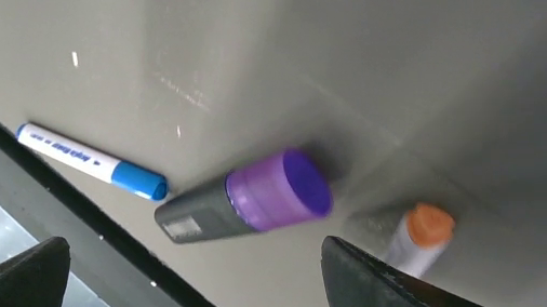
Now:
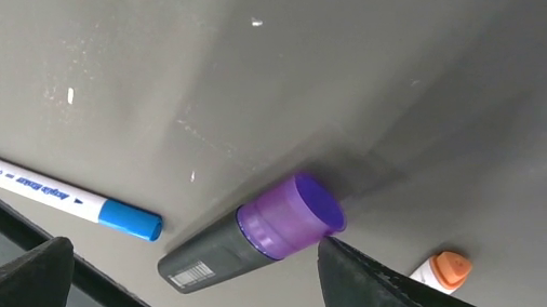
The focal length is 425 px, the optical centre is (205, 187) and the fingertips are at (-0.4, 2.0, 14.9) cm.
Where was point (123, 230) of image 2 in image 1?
[129, 190]
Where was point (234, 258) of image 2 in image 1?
[219, 221]
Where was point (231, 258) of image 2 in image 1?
[217, 221]
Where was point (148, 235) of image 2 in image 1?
[150, 193]
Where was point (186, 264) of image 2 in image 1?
[178, 217]
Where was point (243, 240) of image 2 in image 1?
[229, 206]
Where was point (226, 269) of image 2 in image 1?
[212, 230]
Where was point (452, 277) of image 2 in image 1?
[425, 233]
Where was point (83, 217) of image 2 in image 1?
[100, 178]
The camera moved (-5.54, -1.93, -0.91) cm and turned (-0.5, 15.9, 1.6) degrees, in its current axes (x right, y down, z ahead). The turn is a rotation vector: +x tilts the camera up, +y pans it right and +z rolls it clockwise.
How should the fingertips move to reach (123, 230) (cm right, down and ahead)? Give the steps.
Match in image 1: (129, 190)
Lens distortion: small
With the camera's turn undone = (129, 190) rotated by (0.5, -15.9, -1.6) degrees = (-3, 190)
Parallax in x = -3 - 123 = -126 px
Pixels from centre = -3 - 205 = -208 px
Depth = (focal length · move right - pixels from centre · move ahead) / parallax = (425 · (-5.54) - (-208) · (-0.91)) / (-126) = (-2354.5 - 189.28) / (-126) = -2543.78 / (-126) = 20.2 cm
Right of the camera = (x - centre x) · depth / focal length = (123 - 205) · 20.2 / 425 = -3.9 cm
Down from the camera = (y - centre y) · depth / focal length = (230 - 187) · 20.2 / 425 = 2.0 cm
Offset = (right, down, depth) - fingertips = (-3.9, 2.0, 20.2) - (-0.4, 2.0, 14.9) = (-3.5, 0.0, 5.3) cm
Between the fingers? no
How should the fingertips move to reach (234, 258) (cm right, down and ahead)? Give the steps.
Match in image 1: (219, 221)
Lens distortion: small
With the camera's turn undone = (219, 221) rotated by (0.5, -15.9, -1.6) degrees = (100, 219)
Parallax in x = 100 - 234 = -134 px
Pixels from centre = 100 - 205 = -105 px
Depth = (focal length · move right - pixels from centre · move ahead) / parallax = (425 · (-5.54) - (-105) · (-0.91)) / (-134) = (-2354.5 - 95.55) / (-134) = -2450.05 / (-134) = 18.3 cm
Right of the camera = (x - centre x) · depth / focal length = (234 - 205) · 18.3 / 425 = 1.2 cm
Down from the camera = (y - centre y) · depth / focal length = (258 - 187) · 18.3 / 425 = 3.1 cm
Offset = (right, down, depth) - fingertips = (1.2, 3.1, 18.3) - (-0.4, 2.0, 14.9) = (1.6, 1.1, 3.4) cm
Between the fingers? no
